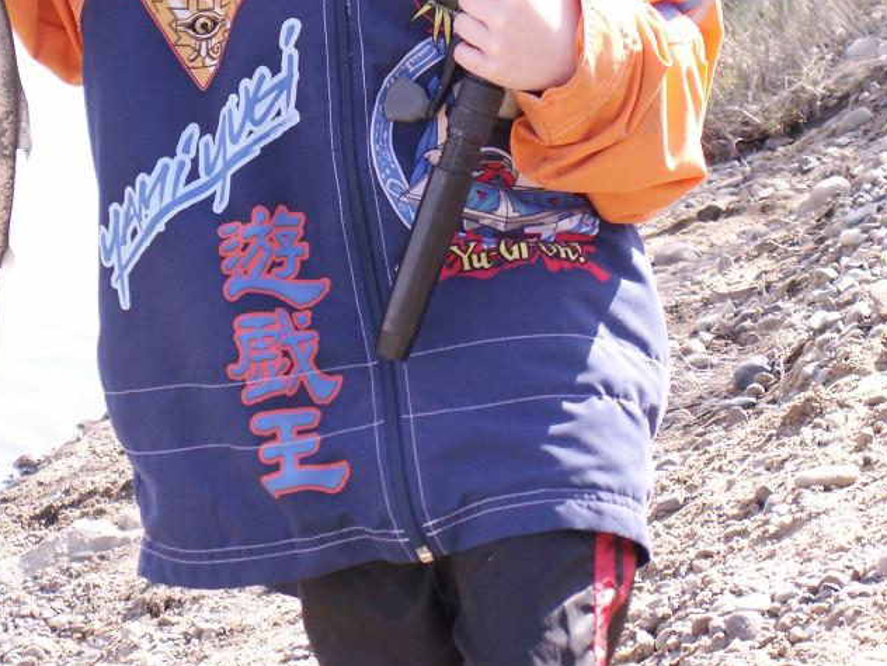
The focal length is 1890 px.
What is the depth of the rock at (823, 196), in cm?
598.4
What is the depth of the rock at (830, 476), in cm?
383.4
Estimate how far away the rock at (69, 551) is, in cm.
540.2
